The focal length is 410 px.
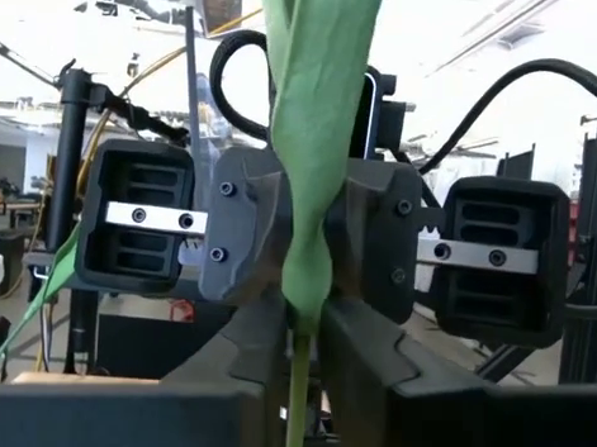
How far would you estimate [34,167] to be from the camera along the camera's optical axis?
4.543 meters

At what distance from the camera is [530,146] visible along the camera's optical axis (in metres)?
3.478

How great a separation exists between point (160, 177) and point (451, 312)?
133mm

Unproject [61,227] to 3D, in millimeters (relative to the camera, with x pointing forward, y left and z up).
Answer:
(831, 505, -8)

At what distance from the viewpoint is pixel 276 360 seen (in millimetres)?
73

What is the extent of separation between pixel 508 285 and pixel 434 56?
4479mm

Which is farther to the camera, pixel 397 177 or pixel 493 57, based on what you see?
pixel 493 57

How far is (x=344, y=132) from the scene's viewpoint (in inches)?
3.03

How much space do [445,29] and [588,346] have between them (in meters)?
4.124

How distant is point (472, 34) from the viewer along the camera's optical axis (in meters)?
3.966

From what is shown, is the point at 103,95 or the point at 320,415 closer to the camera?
the point at 320,415

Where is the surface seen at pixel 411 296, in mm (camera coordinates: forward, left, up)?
(144, -38, -25)

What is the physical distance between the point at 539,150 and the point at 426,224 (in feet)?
12.478

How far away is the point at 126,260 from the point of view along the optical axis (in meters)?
0.172

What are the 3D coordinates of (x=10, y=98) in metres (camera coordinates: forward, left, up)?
(4.114, 3.074, 1.344)

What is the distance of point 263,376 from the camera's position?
0.199 ft

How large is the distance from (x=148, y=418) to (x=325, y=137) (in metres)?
0.056

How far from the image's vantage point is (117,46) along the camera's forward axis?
4.025 metres

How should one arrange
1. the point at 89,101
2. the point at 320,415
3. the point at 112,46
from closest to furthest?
the point at 320,415, the point at 89,101, the point at 112,46

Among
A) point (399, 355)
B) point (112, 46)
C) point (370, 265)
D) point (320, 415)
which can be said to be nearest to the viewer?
point (399, 355)

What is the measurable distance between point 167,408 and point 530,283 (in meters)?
0.165

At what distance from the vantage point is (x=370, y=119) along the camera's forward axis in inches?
7.33

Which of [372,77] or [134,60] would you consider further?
[134,60]
